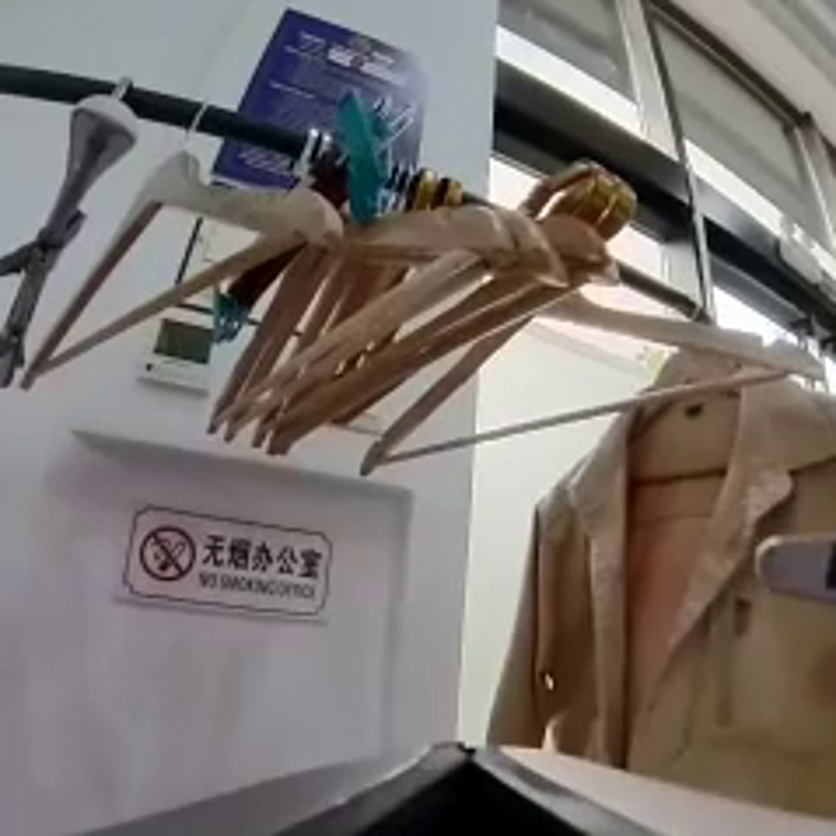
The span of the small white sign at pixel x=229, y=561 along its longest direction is 260 millimetres.
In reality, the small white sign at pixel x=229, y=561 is 117 millimetres wide.
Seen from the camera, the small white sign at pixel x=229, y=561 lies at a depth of 618 millimetres.
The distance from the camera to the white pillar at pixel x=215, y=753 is 565 millimetres.
